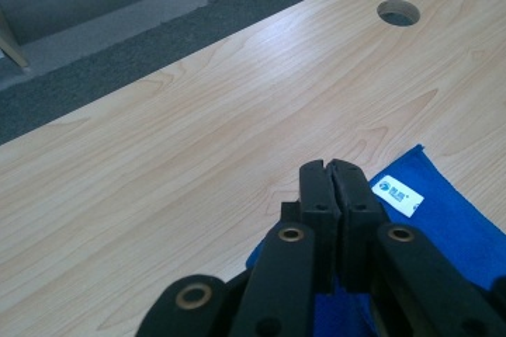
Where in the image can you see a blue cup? blue cup not found
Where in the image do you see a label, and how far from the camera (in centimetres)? (397, 194), 23.0 cm
